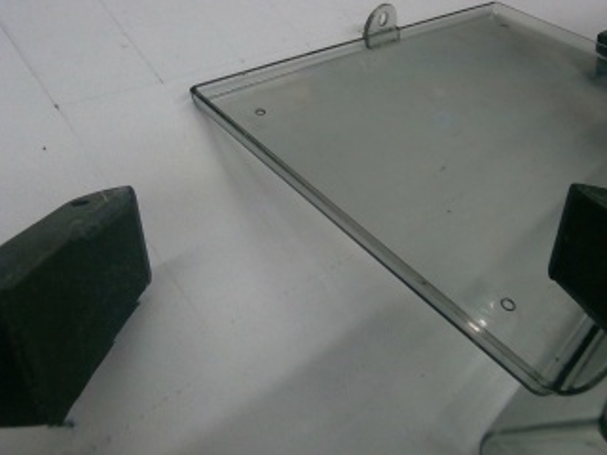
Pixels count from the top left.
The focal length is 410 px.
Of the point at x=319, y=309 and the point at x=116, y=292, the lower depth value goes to the point at x=116, y=292.
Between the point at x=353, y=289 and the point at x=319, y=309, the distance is 1.3cm.
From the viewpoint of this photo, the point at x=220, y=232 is 11.3cm away.
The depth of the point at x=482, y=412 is 10.8cm.
